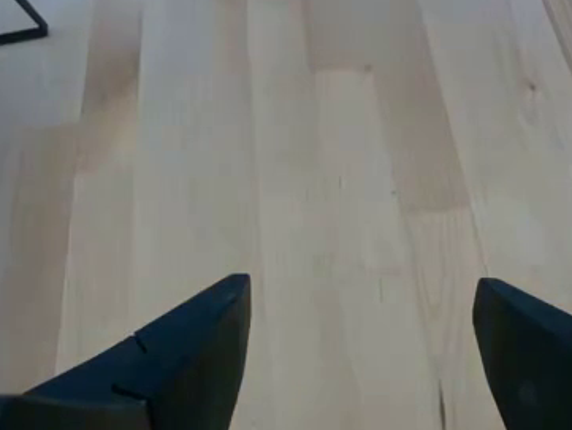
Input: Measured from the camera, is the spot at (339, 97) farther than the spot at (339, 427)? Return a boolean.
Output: True
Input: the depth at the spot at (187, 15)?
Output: 44.6 centimeters.
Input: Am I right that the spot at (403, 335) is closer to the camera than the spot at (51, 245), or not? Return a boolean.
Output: True
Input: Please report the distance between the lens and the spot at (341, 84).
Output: 39.0 centimeters.
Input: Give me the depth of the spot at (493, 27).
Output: 38.7 centimeters.
